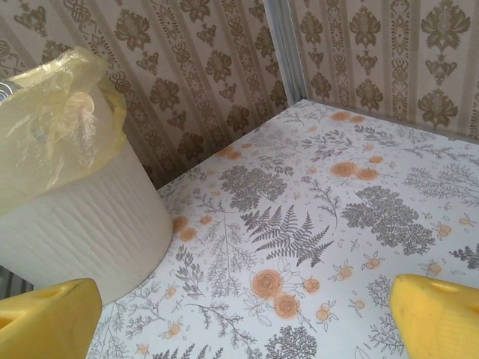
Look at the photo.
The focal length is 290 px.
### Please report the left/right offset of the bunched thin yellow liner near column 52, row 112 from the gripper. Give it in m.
From here, 0.189 m to the left.

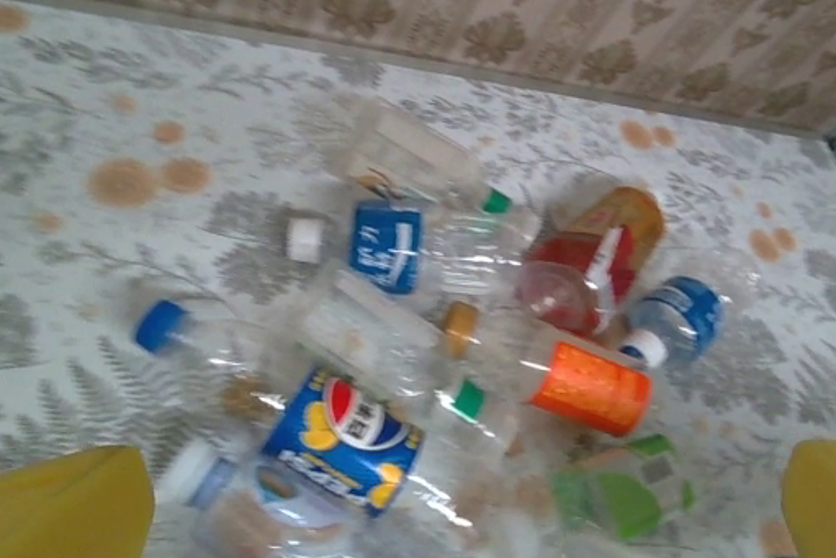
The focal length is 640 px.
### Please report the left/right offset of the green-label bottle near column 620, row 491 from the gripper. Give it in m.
From here, 0.103 m to the right.

